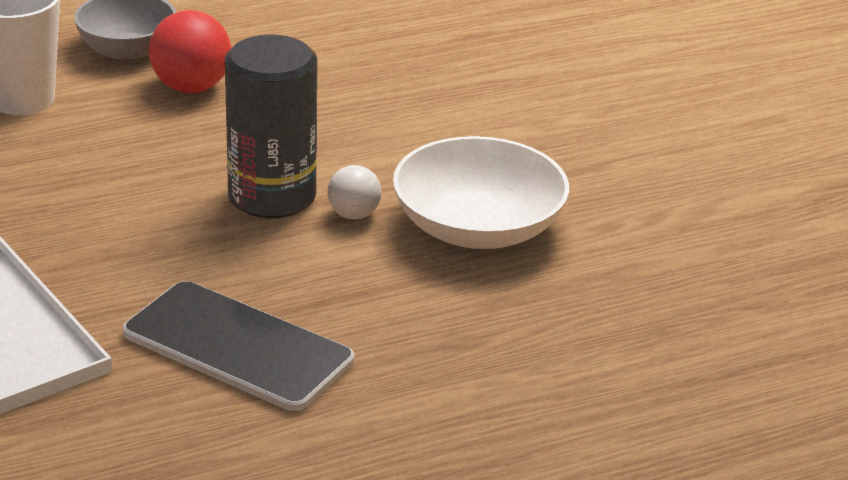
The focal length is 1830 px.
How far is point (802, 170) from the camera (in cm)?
143.6
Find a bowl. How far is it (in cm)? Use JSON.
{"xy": [480, 191], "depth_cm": 138.2}
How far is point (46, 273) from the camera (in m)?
1.281
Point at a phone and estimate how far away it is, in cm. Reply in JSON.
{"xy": [239, 345], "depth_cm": 120.8}
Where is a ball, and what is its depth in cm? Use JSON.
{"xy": [354, 192], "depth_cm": 132.7}
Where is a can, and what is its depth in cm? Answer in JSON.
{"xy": [271, 125], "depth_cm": 130.0}
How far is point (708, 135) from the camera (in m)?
1.475
